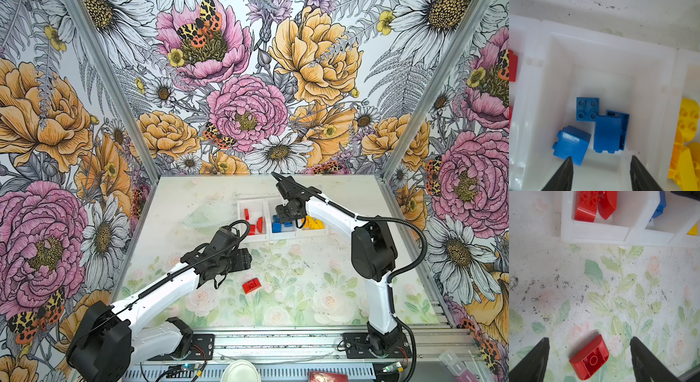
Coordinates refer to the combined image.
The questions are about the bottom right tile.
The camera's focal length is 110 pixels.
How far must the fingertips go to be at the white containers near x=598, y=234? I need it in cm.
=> 12.8 centimetres
